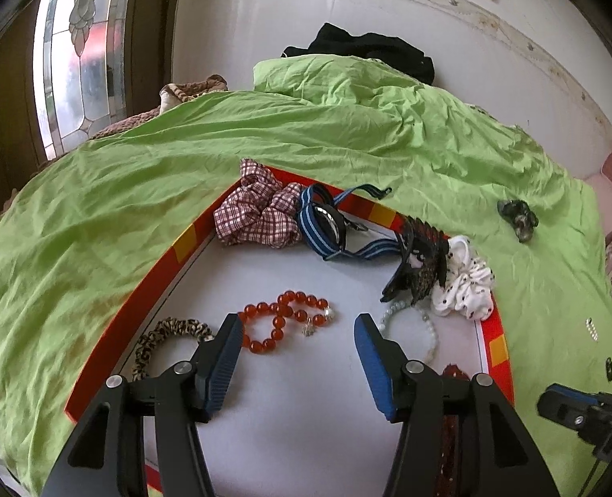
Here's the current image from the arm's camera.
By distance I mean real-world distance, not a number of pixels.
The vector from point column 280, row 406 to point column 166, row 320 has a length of 8.3 centimeters.
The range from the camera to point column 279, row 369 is 13.0 centimeters.
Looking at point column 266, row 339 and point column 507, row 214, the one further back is point column 507, row 214.
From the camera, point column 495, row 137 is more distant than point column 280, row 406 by 27.9 centimeters.
